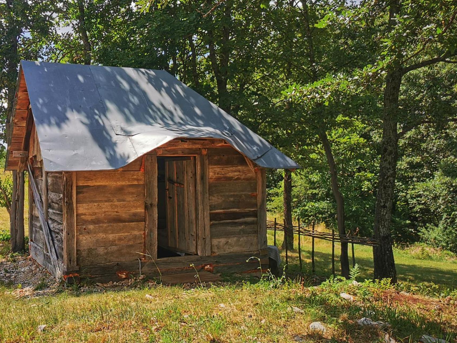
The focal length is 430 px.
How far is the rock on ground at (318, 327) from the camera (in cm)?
464.1
